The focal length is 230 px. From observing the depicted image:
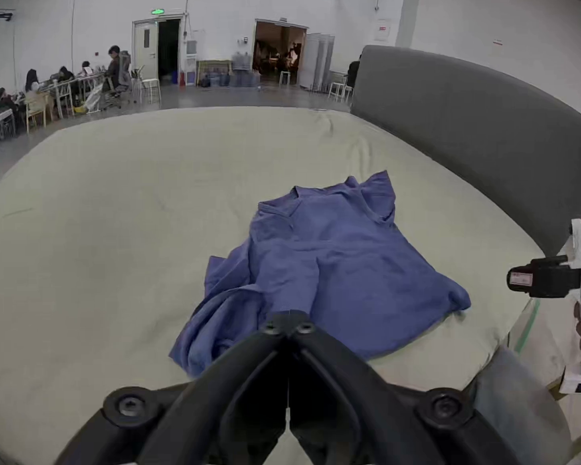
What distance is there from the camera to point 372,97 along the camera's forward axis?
3.807 ft

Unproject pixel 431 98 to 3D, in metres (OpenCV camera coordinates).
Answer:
(0.674, -0.614, 0.815)

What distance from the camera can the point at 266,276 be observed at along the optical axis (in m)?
0.307

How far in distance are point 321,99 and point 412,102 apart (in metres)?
4.685

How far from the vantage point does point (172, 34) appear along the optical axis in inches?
158.65

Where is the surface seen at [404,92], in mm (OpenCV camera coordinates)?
(606, -723, 945)

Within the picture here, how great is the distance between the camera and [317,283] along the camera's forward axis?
12.03 inches

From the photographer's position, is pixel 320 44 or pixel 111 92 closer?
pixel 111 92

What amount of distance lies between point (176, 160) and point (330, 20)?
7819 millimetres

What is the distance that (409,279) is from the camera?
338mm

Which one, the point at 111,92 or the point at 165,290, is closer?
the point at 165,290

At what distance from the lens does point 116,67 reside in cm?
245.0

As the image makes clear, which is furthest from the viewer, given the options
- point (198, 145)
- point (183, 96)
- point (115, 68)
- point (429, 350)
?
point (183, 96)

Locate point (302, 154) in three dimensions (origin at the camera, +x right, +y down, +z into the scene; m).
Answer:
(0.039, -0.253, 0.704)

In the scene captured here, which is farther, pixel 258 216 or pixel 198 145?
pixel 198 145

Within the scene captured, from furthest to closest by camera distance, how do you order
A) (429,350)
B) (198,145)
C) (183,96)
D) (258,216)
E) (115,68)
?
(183,96), (115,68), (198,145), (258,216), (429,350)

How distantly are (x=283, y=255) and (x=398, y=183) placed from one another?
497 mm

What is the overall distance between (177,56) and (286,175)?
6950 millimetres

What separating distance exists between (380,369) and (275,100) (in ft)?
15.985

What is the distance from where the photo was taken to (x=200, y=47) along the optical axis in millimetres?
4448

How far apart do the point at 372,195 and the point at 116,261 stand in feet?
1.729

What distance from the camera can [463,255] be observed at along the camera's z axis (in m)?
0.433

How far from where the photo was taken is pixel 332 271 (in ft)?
1.095
